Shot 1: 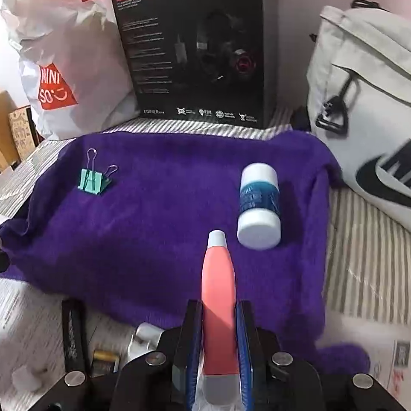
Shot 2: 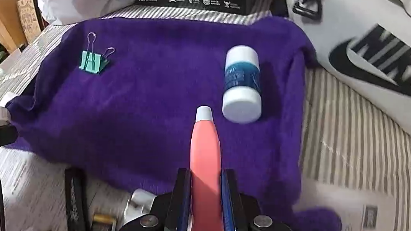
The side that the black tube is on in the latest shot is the left.
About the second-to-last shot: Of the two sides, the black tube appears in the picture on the left.
